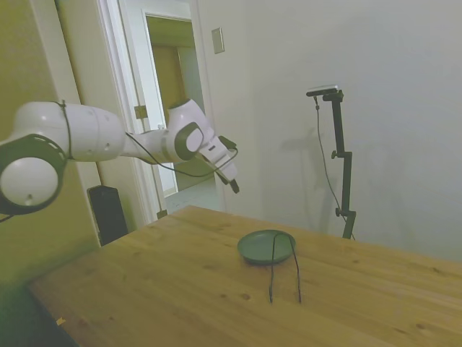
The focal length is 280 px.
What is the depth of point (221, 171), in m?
0.814
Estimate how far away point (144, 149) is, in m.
0.768
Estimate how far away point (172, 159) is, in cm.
74.6
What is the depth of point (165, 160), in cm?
76.1
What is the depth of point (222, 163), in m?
0.813
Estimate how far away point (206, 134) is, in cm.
80.9
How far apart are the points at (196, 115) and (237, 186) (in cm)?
28.6
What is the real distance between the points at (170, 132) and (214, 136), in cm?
14.8
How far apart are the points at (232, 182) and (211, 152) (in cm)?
15.1
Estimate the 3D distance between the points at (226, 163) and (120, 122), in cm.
32.8
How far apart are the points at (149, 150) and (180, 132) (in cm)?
10.9
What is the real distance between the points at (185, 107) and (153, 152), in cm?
14.9
